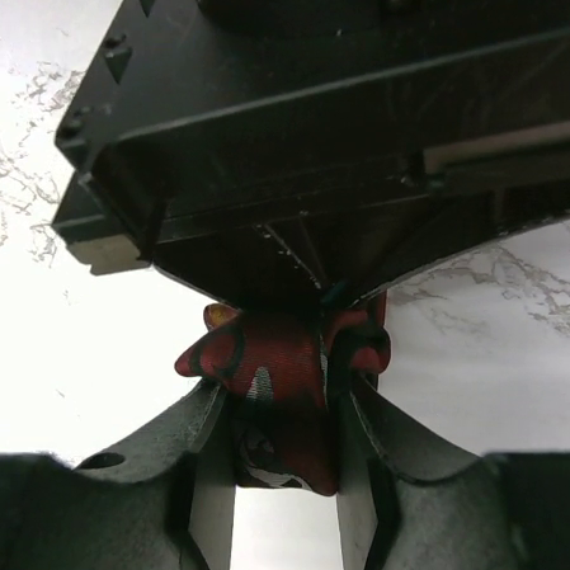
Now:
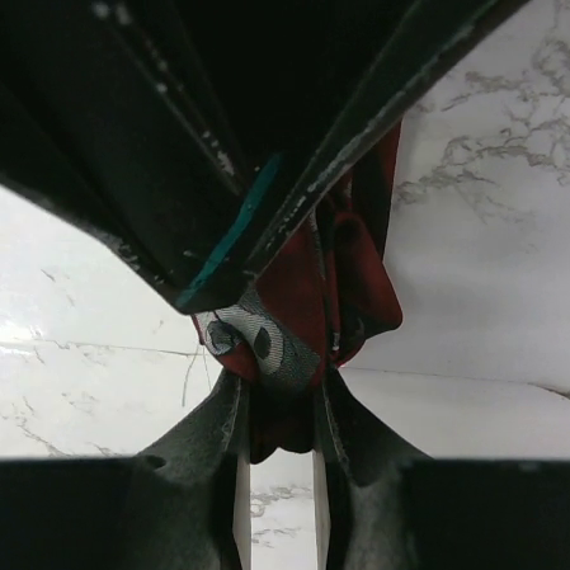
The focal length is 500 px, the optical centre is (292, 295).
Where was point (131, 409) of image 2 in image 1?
hidden
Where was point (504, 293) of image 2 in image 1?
[471, 398]
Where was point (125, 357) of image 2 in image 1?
hidden
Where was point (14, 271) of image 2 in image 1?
[30, 389]
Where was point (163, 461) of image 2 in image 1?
on the gripper
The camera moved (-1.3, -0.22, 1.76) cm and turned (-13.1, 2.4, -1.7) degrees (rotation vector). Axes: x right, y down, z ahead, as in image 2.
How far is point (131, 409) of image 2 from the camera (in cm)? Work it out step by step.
Same point in image 1: hidden, so can't triangulate
Depth ≈ 19.0 cm
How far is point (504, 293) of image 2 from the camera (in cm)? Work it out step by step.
Same point in image 1: (471, 398)
Lens distortion: small
Corrected for the turn = (471, 398) rotated by (13.1, -2.4, 1.7) degrees = (443, 286)
Parallax in x = 443 - 504 = -61 px
Pixels from centre = 443 - 292 = 151 px
Depth = (focal length × move right - pixels from centre × move ahead) / parallax = (500 × (-1.3) - 151 × 1.76) / (-61) = (-650 - 265.76) / (-61) = -915.76 / (-61) = 15.0 cm
